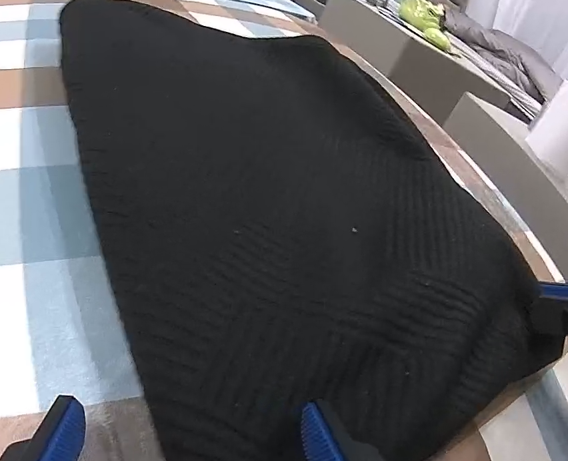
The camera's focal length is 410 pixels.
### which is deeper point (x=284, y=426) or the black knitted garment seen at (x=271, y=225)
The black knitted garment seen at (x=271, y=225) is more distant.

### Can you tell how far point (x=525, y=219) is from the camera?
Its depth is about 52.6 cm.

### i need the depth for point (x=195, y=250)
It's 18.5 cm away.

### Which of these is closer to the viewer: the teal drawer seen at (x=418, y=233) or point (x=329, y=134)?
No teal drawer in view, so I can't say.

